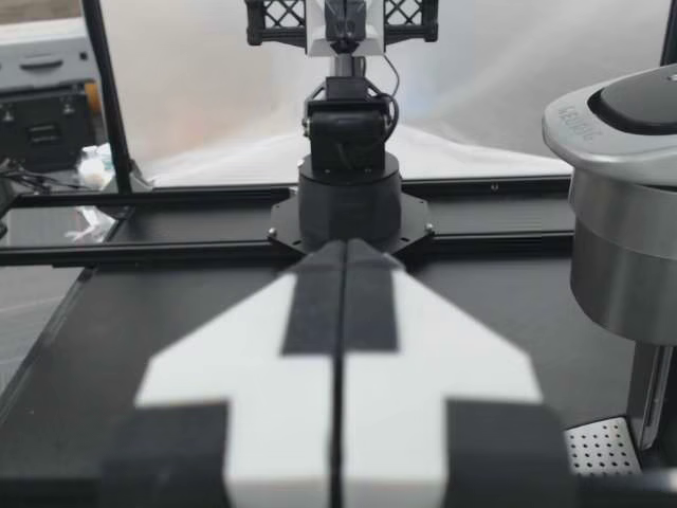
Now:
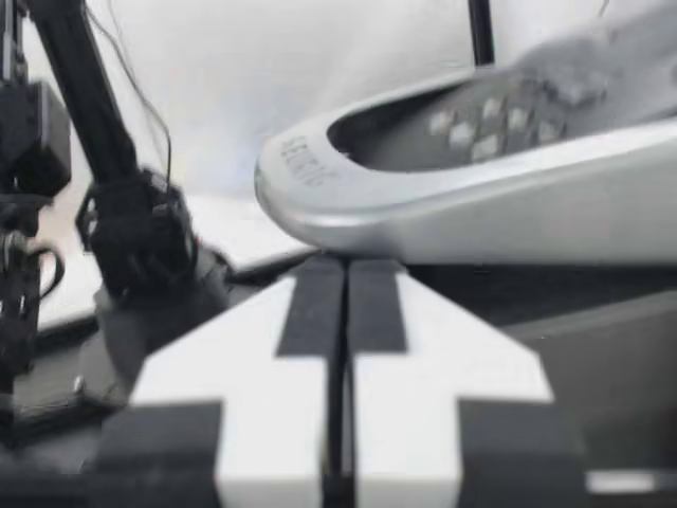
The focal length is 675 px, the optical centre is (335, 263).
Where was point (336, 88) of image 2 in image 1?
[527, 28]
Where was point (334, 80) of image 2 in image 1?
[527, 21]
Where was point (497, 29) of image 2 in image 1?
out of view
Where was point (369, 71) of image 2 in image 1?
[561, 18]
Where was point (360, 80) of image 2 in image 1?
[550, 26]
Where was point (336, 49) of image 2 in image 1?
out of view
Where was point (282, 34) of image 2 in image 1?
out of view
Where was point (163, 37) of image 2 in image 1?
out of view
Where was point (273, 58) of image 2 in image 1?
out of view
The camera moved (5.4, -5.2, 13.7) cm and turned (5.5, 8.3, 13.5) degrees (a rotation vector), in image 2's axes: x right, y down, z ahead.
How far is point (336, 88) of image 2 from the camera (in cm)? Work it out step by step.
Match in image 1: (527, 28)
Lens distortion: small
Corrected for the turn = (527, 28) rotated by (-5.5, -8.3, -13.5) degrees = (373, 78)
Parallax in x = 373 - 336 = 37 px
Pixels from centre = 373 - 335 = 38 px
Depth = (focal length × move right - pixels from centre × move ahead) / parallax = (675 × 5.4 - 38 × 13.7) / 37 = (3645 - 520.6) / 37 = 3124.4 / 37 = 84.4 cm
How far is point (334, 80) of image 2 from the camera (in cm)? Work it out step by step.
Match in image 1: (527, 21)
Lens distortion: small
Corrected for the turn = (527, 21) rotated by (-5.5, -8.3, -13.5) degrees = (371, 72)
Parallax in x = 371 - 334 = 37 px
Pixels from centre = 371 - 335 = 36 px
Depth = (focal length × move right - pixels from centre × move ahead) / parallax = (675 × 5.4 - 36 × 13.7) / 37 = (3645 - 493.2) / 37 = 3151.8 / 37 = 85.2 cm
